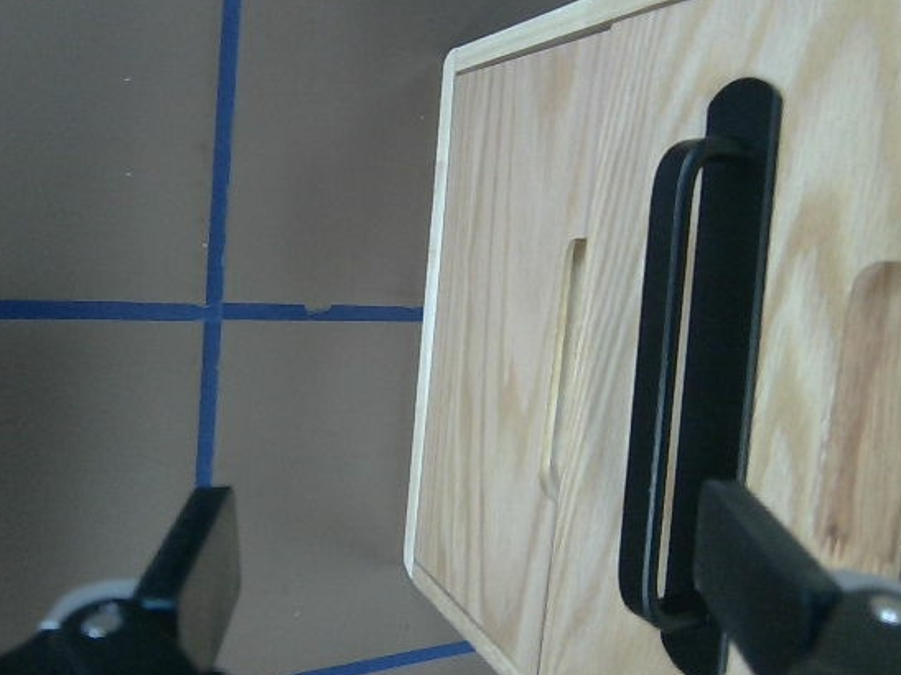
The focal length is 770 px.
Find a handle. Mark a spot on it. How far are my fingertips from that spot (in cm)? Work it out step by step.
Where the fingertips would meet: pixel (465, 508), depth ≈ 15.9 cm
Handle: pixel (735, 155), depth ≈ 25.8 cm
Forward = object depth − fingertip depth = 25.8 − 15.9 = 9.9 cm
Right of the fingertips ≈ 9.7 cm
Down from the fingertips ≈ -9.4 cm
Total distance = √(forward² + right² + down²) = √(9.9² + 9.7² + (-9.4)²) = 16.7 cm
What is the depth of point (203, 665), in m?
0.12
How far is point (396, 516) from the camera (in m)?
0.51
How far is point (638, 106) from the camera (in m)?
0.32
